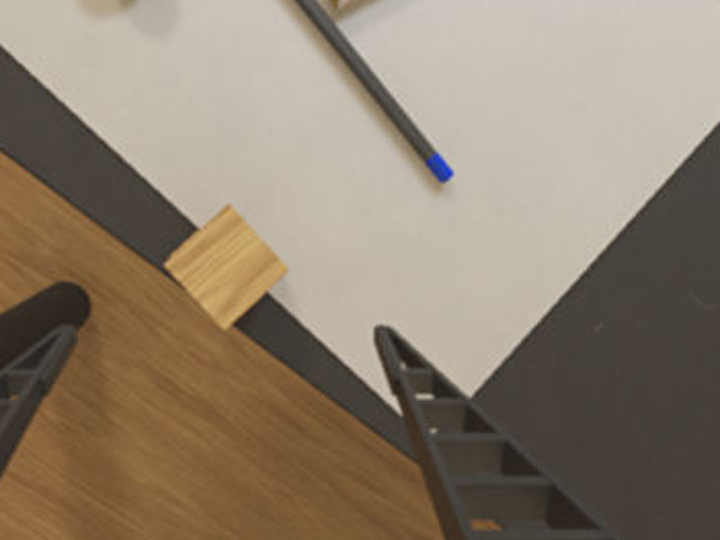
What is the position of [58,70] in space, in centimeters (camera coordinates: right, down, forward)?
(-14.2, -9.4, 22.8)

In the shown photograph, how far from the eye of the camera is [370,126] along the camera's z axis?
0.890 feet

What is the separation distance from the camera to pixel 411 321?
0.291 metres

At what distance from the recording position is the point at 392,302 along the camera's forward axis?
0.944 feet

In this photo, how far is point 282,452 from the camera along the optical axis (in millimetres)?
1020

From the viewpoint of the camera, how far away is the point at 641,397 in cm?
33.1

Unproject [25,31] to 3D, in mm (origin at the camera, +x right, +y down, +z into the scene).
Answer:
(-157, -112, 222)

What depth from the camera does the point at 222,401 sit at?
97.8 cm

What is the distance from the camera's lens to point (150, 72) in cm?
24.0

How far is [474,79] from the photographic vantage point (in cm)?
28.2
